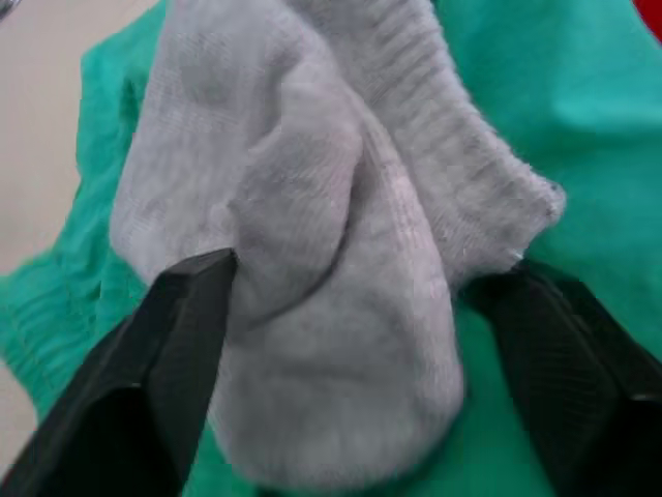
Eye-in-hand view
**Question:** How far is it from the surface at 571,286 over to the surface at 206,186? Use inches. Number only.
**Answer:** 3.6

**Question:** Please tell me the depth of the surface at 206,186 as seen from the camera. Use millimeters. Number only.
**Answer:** 114

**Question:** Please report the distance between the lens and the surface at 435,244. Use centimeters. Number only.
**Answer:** 8.1

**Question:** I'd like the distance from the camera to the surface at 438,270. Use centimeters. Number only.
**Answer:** 7.8

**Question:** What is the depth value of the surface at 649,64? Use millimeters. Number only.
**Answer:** 81

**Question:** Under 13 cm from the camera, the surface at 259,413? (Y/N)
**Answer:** Y

